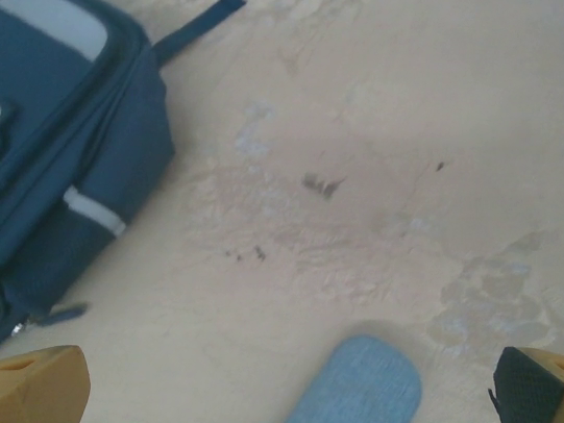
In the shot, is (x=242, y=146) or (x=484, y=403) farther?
(x=242, y=146)

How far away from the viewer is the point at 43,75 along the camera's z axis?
0.308m

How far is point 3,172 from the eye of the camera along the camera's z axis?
28.4cm

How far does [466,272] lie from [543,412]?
23.7 centimetres

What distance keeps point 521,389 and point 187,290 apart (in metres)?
0.256

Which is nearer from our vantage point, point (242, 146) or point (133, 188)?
point (133, 188)

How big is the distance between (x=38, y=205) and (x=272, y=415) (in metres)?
0.215

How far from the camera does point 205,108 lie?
376mm

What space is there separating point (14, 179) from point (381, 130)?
0.284 metres

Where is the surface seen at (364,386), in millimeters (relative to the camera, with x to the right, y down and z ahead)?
(49, 104, 241)

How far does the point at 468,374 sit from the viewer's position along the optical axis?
0.269 m

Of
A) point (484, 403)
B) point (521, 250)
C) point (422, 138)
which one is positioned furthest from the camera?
point (422, 138)

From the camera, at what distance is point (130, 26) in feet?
1.102

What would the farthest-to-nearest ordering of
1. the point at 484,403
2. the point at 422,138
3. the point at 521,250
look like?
the point at 422,138, the point at 521,250, the point at 484,403

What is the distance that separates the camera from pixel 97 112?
0.997ft

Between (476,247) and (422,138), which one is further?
(422,138)

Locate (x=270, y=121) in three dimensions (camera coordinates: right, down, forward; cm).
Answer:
(-1.0, -8.0, 36.5)

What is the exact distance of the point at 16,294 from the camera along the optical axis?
10.62 inches

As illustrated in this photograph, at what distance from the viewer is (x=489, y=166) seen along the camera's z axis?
33.1 centimetres

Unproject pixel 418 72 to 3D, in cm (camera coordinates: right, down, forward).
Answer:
(12.5, -12.8, 37.5)

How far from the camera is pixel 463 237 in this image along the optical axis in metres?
0.308

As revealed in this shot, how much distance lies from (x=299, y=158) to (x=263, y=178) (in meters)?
0.035

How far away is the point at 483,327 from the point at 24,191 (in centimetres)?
33.4
